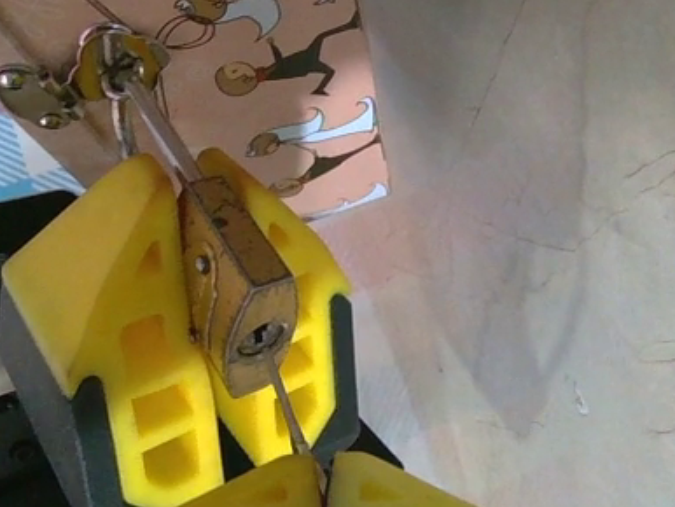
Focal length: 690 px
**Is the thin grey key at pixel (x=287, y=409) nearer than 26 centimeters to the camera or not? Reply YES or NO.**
YES

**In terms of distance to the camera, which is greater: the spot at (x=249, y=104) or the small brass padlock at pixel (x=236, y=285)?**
the spot at (x=249, y=104)

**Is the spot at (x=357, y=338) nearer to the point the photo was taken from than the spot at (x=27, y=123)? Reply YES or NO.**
NO

